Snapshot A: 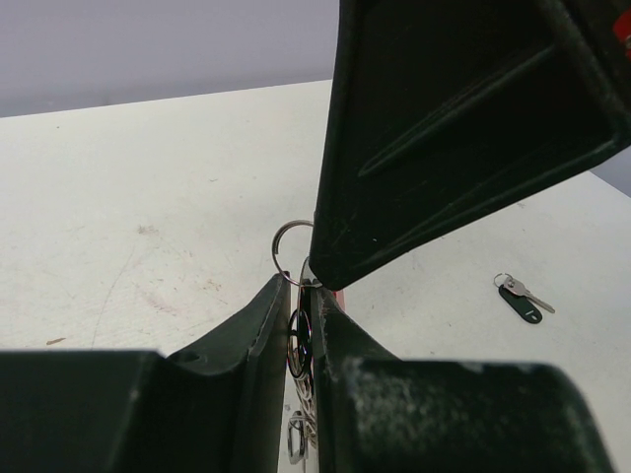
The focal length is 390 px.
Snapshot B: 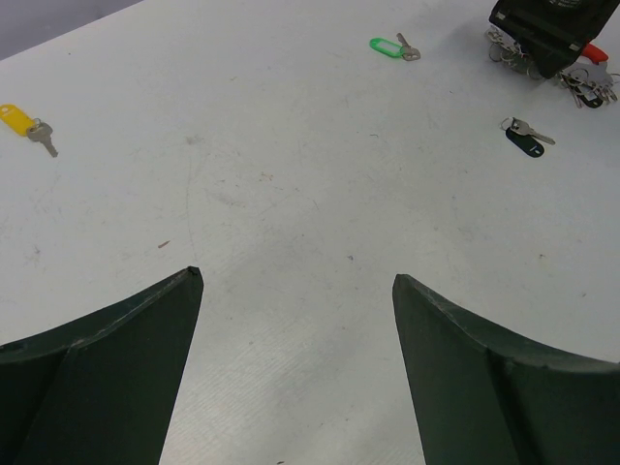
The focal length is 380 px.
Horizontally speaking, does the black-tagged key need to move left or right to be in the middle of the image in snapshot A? Left
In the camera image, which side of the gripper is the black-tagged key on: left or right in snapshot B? Right
